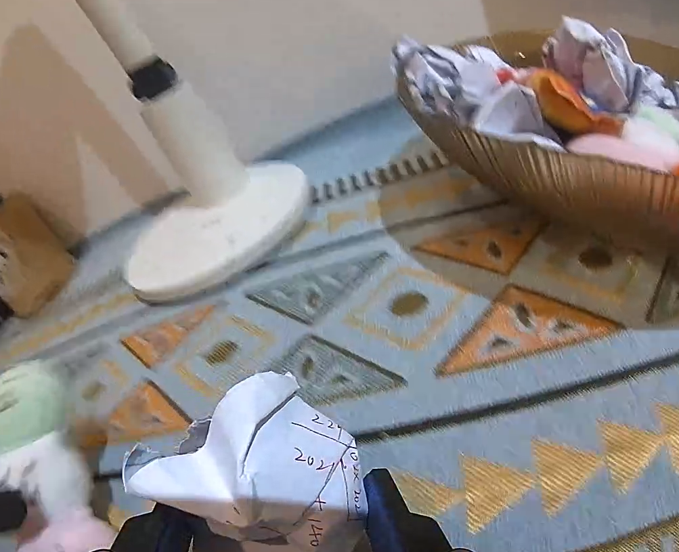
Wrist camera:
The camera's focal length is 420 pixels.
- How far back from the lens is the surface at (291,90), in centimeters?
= 34.2
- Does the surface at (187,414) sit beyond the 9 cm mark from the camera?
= yep
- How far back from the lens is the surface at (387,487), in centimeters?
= 9.7
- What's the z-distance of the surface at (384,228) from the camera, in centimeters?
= 24.3
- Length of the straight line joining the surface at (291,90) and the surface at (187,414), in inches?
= 11.2
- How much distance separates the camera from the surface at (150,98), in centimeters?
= 26.6
